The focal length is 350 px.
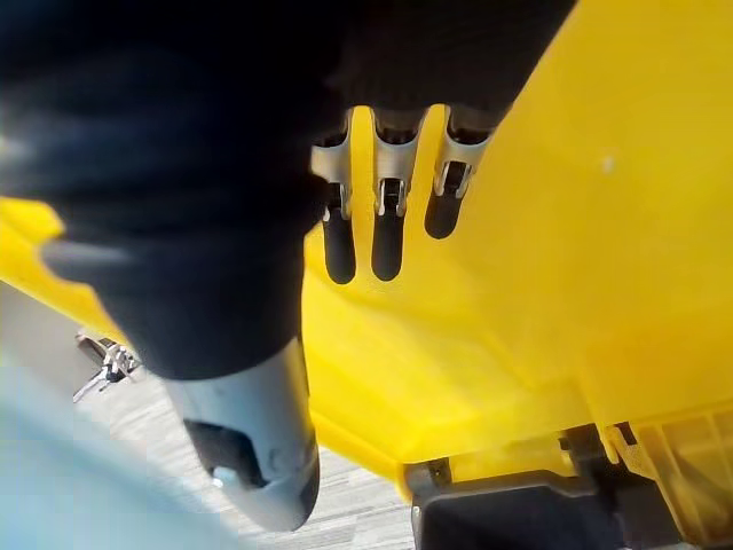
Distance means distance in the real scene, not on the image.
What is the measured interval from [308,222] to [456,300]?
0.132 meters

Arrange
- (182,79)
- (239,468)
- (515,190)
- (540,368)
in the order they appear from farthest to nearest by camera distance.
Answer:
(540,368) → (515,190) → (239,468) → (182,79)

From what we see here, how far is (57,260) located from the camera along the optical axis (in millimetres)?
46

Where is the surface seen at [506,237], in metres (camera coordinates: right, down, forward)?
(0.067, -0.022, 0.154)

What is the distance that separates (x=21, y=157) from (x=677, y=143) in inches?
7.18

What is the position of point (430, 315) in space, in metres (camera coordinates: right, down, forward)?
(0.038, 0.015, 0.182)

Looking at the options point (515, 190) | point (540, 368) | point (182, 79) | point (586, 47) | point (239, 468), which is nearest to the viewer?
point (182, 79)

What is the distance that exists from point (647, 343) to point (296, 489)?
0.183 metres

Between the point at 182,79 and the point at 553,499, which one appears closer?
the point at 182,79

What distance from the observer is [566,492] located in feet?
0.574

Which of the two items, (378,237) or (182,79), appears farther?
(378,237)

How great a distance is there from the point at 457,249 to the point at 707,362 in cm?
12.5

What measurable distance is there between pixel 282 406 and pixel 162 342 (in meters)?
0.025

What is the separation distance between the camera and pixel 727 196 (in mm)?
132

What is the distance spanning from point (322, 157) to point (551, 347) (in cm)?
15.5

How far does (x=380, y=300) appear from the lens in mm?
189

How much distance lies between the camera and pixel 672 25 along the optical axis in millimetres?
106

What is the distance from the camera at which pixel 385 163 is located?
115 mm

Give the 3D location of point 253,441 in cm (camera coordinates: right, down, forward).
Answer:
(-2.0, 2.9, 6.5)

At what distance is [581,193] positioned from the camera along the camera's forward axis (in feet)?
0.458

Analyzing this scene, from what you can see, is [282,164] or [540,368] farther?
[540,368]

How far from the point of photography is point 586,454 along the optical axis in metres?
0.175

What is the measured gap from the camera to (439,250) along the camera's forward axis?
16.2 cm
